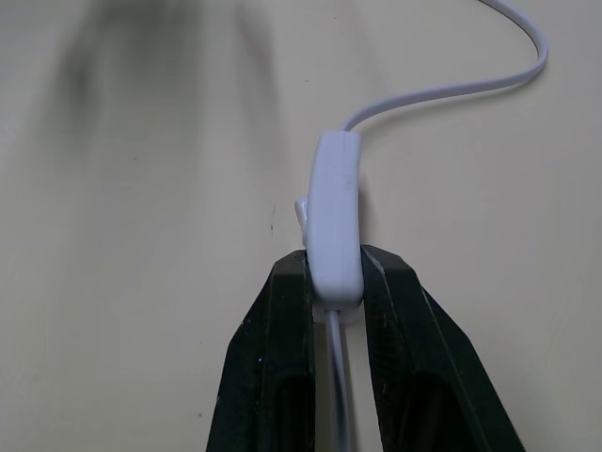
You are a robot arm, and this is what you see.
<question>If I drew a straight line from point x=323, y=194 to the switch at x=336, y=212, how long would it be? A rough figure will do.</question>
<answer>Roughly 7 mm</answer>
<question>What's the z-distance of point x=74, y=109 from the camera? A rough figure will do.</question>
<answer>Roughly 171 mm</answer>
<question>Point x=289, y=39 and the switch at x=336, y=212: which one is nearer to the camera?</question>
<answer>The switch at x=336, y=212</answer>
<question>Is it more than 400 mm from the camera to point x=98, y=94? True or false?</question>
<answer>False</answer>
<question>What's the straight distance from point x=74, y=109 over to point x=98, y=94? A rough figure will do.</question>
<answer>Roughly 13 mm</answer>
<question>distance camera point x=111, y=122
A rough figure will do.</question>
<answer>Roughly 166 mm</answer>
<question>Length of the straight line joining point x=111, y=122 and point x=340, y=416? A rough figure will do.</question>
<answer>Roughly 153 mm</answer>
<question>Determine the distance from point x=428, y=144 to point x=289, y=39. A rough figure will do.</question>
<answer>Roughly 101 mm</answer>
